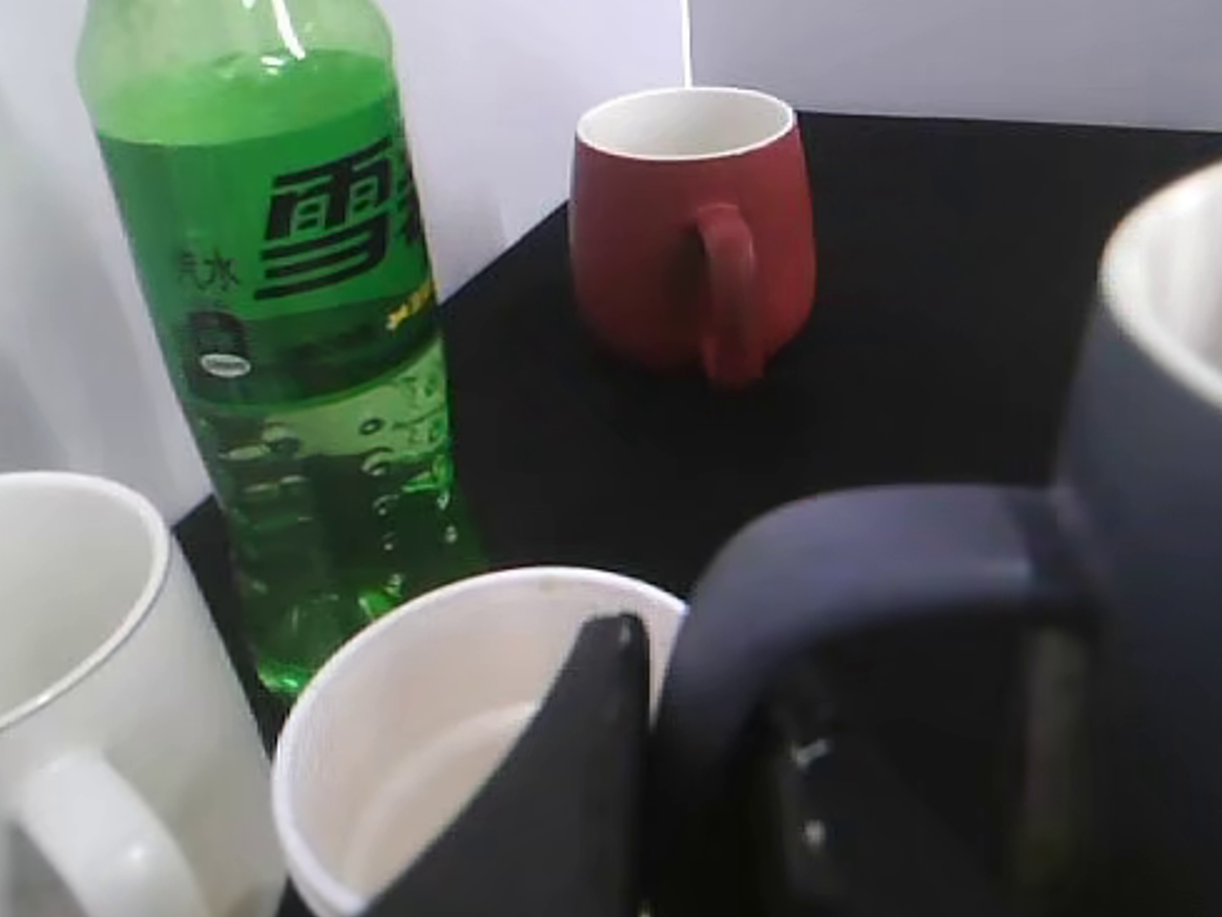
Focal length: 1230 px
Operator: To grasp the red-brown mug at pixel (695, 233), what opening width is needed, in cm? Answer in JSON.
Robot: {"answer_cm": 8.9}
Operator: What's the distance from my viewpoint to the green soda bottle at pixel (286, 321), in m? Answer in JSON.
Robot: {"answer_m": 0.251}
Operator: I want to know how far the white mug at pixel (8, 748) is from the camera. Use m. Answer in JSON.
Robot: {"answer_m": 0.193}
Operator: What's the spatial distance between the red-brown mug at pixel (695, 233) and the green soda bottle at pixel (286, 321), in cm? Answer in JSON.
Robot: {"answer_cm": 18.6}
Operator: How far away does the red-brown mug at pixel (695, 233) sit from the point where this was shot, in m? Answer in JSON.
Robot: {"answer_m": 0.410}
